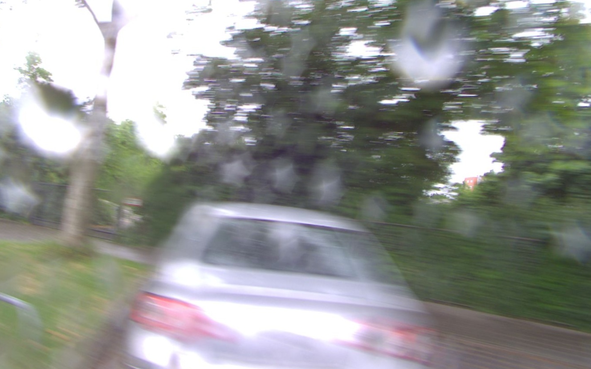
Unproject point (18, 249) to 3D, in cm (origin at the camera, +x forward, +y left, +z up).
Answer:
(803, 539, -120)

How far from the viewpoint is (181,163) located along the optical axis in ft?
37.8

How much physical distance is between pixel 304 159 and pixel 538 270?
460 centimetres

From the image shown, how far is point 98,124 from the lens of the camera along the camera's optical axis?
7132 mm

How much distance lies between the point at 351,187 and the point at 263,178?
2.08 metres

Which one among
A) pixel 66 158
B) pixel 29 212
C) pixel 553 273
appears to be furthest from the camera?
pixel 66 158

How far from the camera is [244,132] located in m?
10.0

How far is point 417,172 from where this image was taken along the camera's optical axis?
967 centimetres

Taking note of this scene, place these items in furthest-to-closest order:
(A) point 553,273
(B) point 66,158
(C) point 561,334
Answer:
1. (B) point 66,158
2. (A) point 553,273
3. (C) point 561,334

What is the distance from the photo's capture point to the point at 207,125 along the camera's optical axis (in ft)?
34.7

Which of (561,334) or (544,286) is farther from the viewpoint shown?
(544,286)

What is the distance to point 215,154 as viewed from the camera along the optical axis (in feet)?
34.6

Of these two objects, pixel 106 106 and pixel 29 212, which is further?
pixel 29 212

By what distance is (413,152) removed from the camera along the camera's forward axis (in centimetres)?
834

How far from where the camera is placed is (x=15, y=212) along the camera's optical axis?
44.9ft

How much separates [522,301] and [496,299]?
1.23ft

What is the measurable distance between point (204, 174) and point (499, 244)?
6.64 m

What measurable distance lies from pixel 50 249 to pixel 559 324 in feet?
27.0

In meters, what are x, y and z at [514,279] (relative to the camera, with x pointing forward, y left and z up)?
(7.51, -3.57, -1.52)

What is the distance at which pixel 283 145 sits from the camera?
860cm

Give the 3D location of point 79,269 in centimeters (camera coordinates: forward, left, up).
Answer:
(635, 329, -125)

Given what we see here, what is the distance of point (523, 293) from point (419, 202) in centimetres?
224

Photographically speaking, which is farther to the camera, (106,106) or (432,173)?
(432,173)
